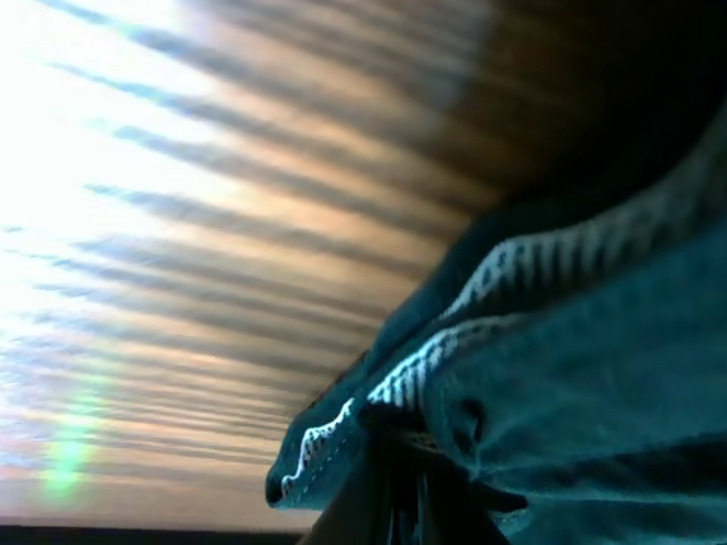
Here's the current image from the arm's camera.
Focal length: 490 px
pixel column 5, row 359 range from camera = 3.2 in
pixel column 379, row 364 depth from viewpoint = 2.9 in
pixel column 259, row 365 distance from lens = 3.2 in
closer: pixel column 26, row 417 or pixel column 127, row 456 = Pixel column 26, row 417
